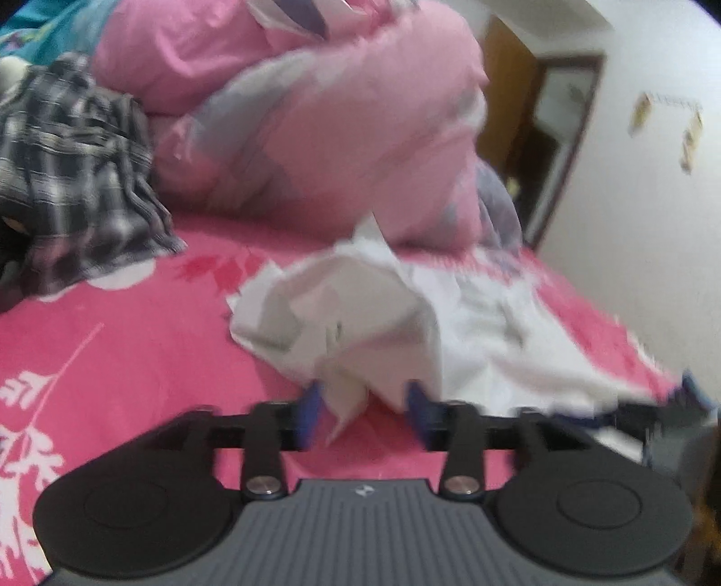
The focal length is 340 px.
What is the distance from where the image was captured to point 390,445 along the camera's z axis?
0.725ft

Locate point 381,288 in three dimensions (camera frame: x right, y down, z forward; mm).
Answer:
(10, -10, 197)

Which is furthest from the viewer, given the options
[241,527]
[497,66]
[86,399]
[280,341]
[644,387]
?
[497,66]

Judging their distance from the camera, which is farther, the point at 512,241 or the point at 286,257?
the point at 512,241

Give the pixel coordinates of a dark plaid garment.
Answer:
(77, 171)

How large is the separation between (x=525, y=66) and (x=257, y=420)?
10.930 feet

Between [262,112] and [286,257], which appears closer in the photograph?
[262,112]

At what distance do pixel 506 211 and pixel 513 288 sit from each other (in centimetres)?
46.1

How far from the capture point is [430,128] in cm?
45.6

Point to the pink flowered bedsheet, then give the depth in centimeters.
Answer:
(135, 361), 20.4 centimeters

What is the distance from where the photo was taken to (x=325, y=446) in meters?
0.203

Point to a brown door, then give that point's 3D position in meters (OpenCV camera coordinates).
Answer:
(509, 113), at (1.300, -1.714, 2.418)

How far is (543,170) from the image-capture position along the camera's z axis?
2348mm

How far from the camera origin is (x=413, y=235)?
613mm

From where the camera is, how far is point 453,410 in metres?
0.098

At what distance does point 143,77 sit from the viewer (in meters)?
0.302

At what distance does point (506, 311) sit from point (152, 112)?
0.632 m

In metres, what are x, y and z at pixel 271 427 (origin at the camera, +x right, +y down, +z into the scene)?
(-0.025, 0.033, 0.084)

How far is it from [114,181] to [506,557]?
1.421ft

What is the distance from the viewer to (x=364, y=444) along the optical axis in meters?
0.216

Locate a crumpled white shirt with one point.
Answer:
[383,316]
